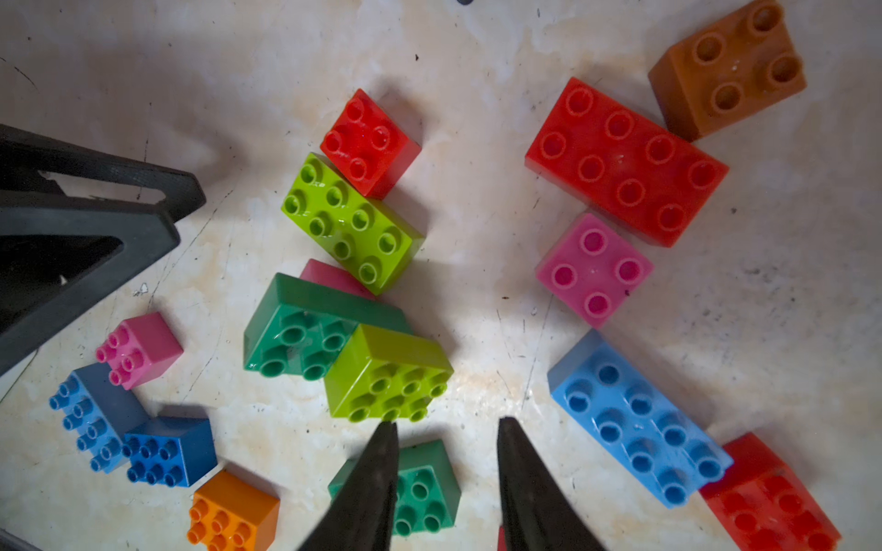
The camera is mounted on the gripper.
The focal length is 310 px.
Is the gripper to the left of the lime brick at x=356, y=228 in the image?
no
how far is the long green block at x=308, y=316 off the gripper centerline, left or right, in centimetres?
5.3 cm left
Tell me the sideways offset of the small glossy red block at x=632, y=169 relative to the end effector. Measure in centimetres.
6.9 cm right
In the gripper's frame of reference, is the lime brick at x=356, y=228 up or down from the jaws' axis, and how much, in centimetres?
4.2 cm up
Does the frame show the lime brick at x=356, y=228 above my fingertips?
yes
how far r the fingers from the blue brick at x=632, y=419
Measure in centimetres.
8.2 cm
